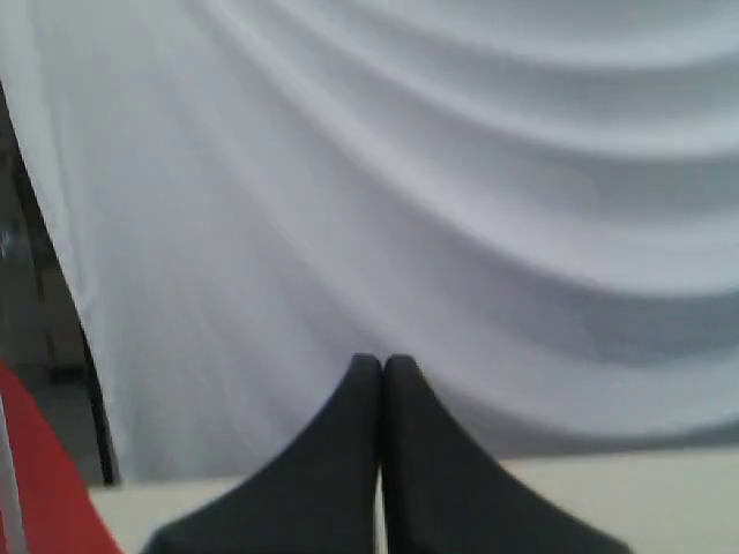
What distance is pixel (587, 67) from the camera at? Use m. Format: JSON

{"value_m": 1.099}

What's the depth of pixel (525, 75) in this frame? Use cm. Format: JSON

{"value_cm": 111.5}

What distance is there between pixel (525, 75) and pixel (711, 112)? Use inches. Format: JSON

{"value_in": 14.1}

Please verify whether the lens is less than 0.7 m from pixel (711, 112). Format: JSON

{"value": false}

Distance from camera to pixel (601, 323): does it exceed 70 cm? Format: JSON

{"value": true}

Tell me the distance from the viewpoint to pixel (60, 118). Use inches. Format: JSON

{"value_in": 50.2}

